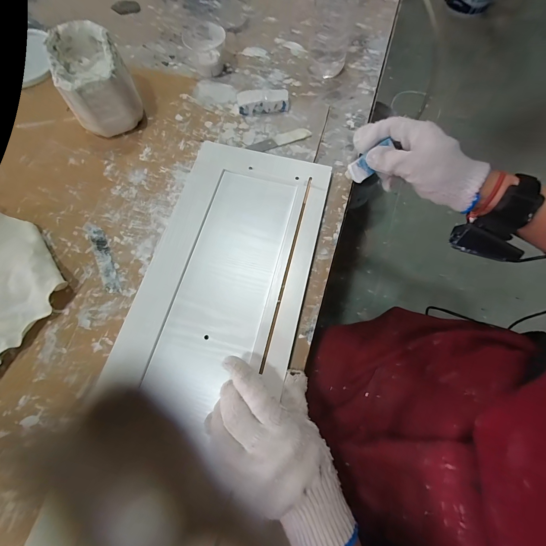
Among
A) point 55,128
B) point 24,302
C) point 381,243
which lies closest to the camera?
point 24,302

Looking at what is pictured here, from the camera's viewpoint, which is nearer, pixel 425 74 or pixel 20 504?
pixel 20 504

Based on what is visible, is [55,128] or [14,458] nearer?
[14,458]

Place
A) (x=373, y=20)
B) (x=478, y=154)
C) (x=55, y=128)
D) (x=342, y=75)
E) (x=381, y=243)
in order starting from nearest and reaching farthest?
(x=55, y=128)
(x=342, y=75)
(x=373, y=20)
(x=381, y=243)
(x=478, y=154)

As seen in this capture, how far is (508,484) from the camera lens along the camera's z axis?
0.571ft

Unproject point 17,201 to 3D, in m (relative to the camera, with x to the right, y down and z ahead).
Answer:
(-0.332, -0.093, 0.367)

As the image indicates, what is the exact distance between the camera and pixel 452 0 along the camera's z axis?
1.680 metres

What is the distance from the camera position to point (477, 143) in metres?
1.657

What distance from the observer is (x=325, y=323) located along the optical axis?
1109 millimetres

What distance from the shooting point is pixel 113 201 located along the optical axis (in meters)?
0.365

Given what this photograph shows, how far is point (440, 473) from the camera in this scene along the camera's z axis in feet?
0.791

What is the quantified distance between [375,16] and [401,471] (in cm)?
69.1

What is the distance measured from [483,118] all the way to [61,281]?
208.0cm

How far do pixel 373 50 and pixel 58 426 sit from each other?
674 mm

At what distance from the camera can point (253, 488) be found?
0.713ft

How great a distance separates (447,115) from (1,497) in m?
2.086

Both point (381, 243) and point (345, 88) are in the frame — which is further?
point (381, 243)

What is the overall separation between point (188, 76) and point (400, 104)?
1.486 meters

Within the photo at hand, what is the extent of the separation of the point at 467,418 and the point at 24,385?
434mm

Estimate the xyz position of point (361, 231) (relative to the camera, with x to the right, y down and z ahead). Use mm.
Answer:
(375, -176, 1192)

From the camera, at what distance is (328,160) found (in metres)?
0.393

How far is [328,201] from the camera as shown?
0.373 metres

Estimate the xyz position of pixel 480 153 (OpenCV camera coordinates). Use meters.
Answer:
(1.248, -0.714, 1.692)
